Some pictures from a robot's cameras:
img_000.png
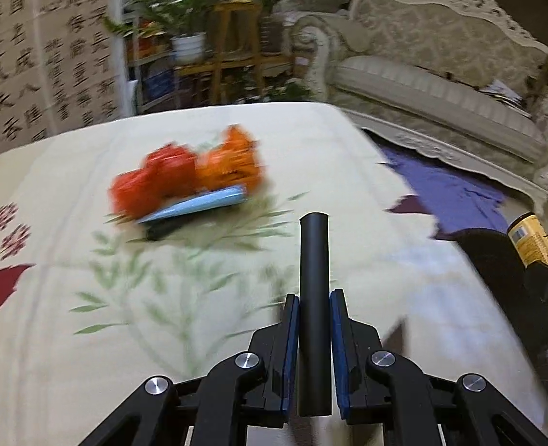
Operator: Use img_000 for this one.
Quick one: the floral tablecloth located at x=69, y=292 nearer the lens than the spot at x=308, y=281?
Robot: Nope
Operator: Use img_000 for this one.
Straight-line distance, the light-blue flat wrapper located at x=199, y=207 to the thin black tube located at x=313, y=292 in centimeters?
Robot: Approx. 12.1 cm
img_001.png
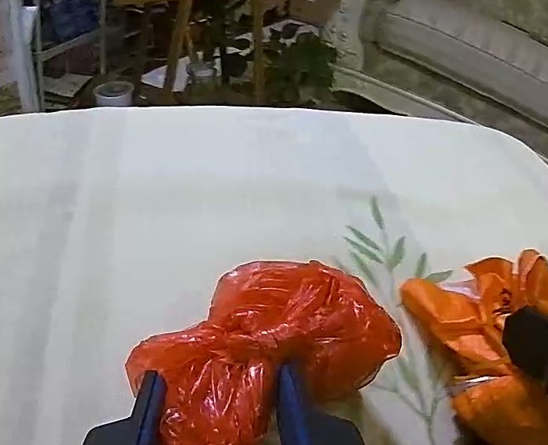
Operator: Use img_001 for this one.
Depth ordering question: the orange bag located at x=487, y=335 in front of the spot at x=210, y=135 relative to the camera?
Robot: Yep
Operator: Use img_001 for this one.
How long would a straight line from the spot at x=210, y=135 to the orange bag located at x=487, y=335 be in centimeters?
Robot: Approx. 18.0 cm
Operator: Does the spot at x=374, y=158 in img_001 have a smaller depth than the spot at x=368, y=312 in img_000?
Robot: Nope
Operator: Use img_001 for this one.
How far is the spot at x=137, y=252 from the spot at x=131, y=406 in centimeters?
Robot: Approx. 6.9 cm
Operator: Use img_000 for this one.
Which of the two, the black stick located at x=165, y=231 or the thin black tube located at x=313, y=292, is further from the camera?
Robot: The black stick
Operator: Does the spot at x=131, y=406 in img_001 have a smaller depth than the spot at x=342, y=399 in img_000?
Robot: Nope
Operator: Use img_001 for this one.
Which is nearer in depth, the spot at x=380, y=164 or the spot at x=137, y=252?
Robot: The spot at x=137, y=252
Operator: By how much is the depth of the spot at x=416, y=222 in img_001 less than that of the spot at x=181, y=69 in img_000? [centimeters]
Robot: 88.8 cm
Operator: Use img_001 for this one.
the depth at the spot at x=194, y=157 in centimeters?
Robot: Approx. 24.5 cm
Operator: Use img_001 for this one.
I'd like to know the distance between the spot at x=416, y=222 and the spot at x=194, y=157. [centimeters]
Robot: Approx. 11.8 cm
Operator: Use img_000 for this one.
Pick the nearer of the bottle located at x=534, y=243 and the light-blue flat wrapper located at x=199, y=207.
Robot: The bottle
